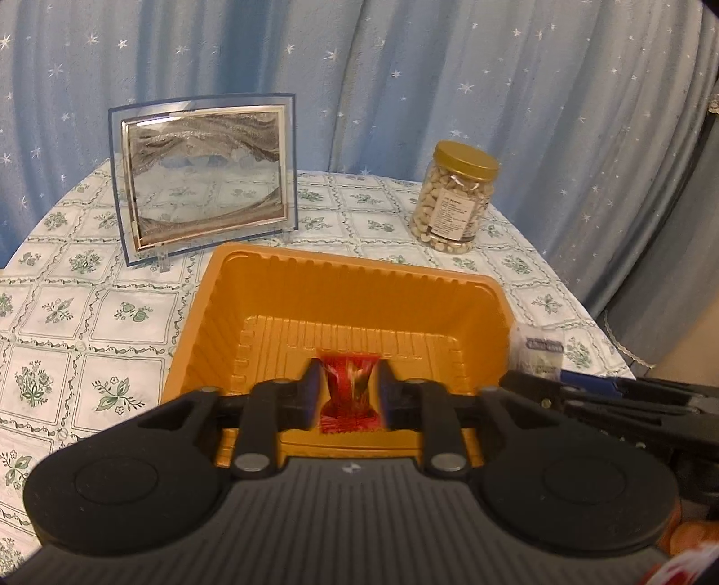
Q1. Does the camera see the spot at (470, 224) at a greater distance than the spot at (425, 347)? Yes or no?
A1. Yes

Q2. Depth estimate for the spot at (233, 114), please. A rough figure will do.
A2. I'd say 32 cm.

Q3. Find the distance between the spot at (389, 131) and the camera. A rough figure will do.
A3. Looks like 64 cm.

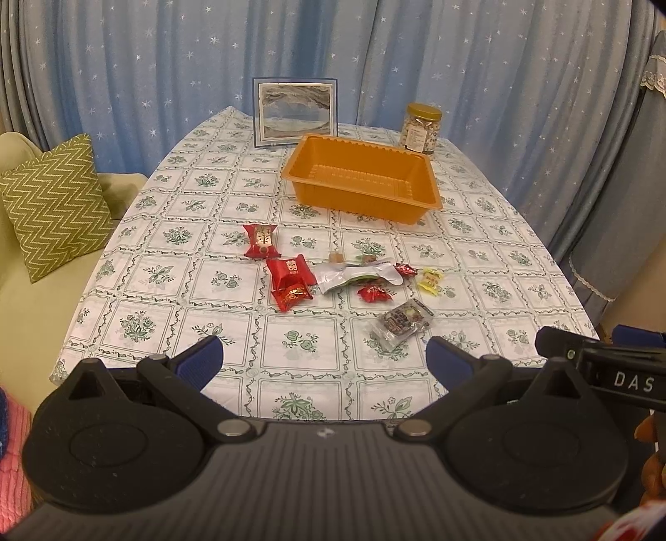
Q4. Does the camera see the spot at (224, 268) at a greater distance than the spot at (567, 249)? Yes or no?
A4. No

Q5. Depth estimate for the spot at (209, 415), please. A rough figure will do.
A5. I'd say 6 cm.

Q6. Find the distance between the spot at (295, 402) and the camera. A rough figure will do.
A6. Looks like 29 cm.

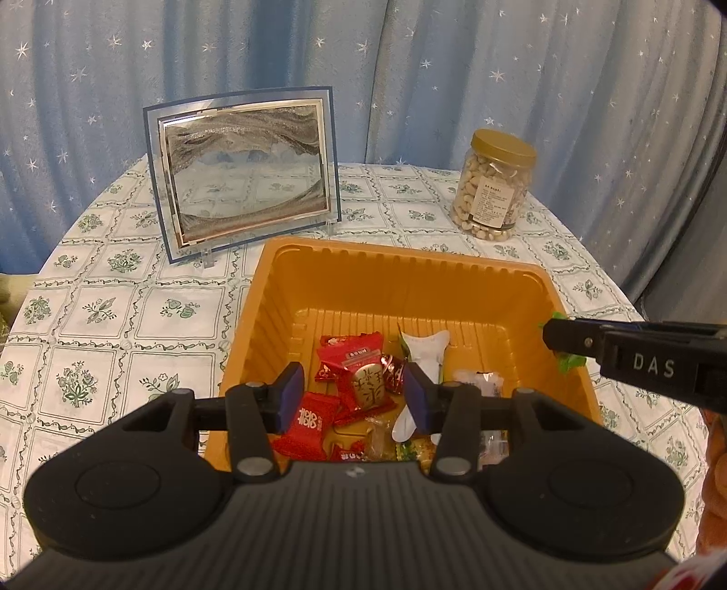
Q7. Does the camera see the spot at (438, 421) at a greater distance than the spot at (484, 163)? Yes or no?
A7. No

Q8. Depth estimate for the spot at (316, 259), please. A rough figure will do.
A8. I'd say 29 cm.

Q9. Find the distance between the spot at (210, 530) and the camera. A rough figure will do.
A9. Looks like 4 cm.

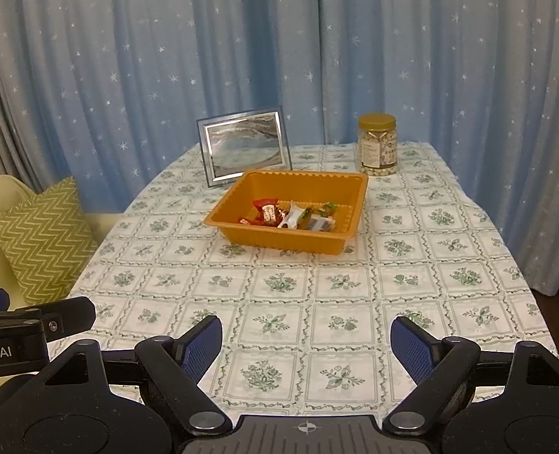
Q10. Does the camera see the spot at (128, 224) at a greater distance than the spot at (429, 301)? Yes or no?
A10. Yes

Q11. Depth estimate for the spot at (501, 221), please. A rough figure will do.
A11. I'd say 106 cm.

Q12. Find the distance between the spot at (37, 180) and the camera. A rough figure will do.
A12. Looks like 126 cm.

